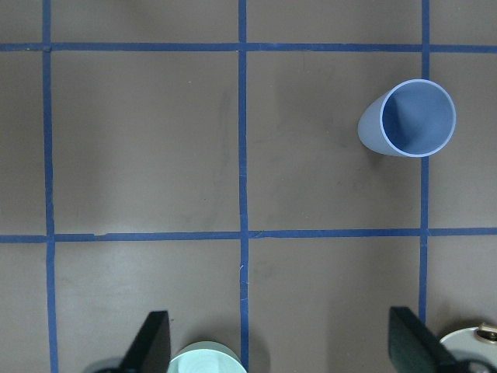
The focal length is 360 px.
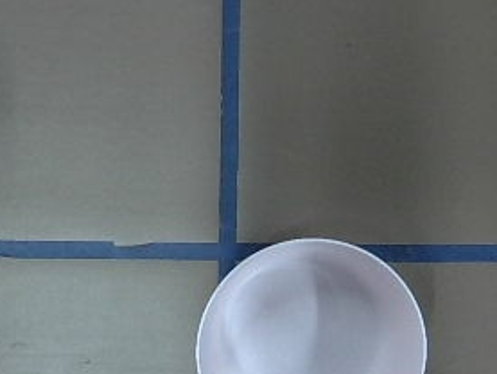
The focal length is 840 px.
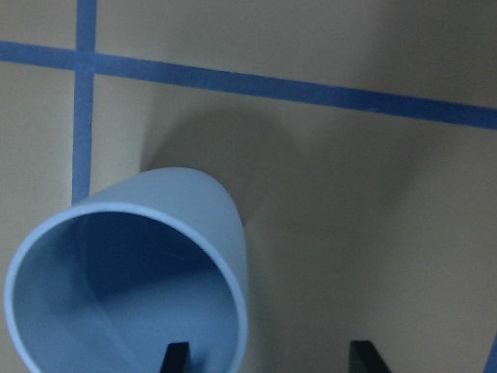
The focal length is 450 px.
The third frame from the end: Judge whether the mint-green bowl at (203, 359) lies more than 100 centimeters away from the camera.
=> No
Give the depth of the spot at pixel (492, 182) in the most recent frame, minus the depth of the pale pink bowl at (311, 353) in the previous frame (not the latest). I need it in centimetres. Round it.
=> -23
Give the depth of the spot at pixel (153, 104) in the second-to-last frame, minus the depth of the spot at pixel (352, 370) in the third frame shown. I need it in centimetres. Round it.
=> 31
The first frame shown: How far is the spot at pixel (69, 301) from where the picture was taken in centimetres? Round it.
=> 46
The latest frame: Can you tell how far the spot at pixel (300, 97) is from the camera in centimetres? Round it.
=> 23
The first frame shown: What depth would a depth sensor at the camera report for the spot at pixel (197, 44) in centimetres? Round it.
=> 45
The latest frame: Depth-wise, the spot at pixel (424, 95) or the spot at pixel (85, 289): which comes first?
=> spot at pixel (85, 289)
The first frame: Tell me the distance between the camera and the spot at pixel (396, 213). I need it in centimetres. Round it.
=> 47
